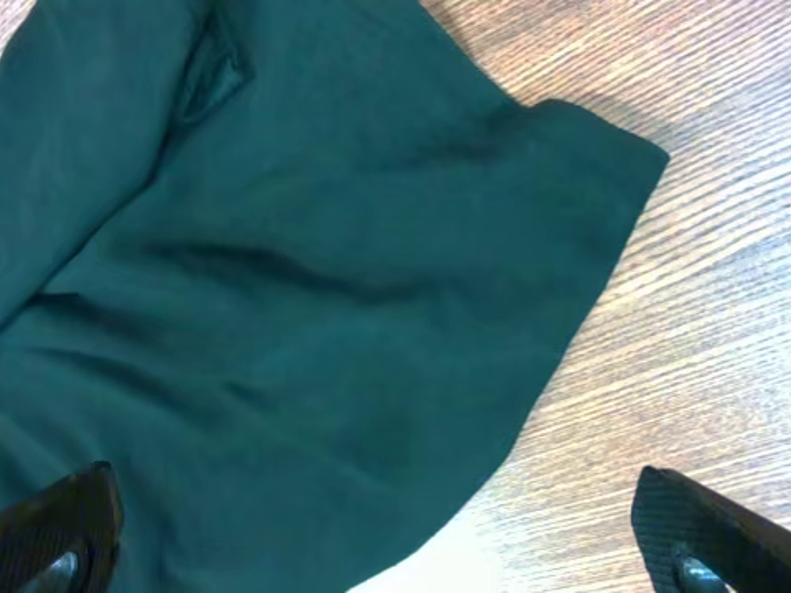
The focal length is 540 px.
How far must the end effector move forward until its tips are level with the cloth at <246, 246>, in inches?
Approximately 5.6 inches
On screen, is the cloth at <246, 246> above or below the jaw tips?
Above
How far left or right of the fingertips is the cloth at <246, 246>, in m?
Left: 0.061 meters
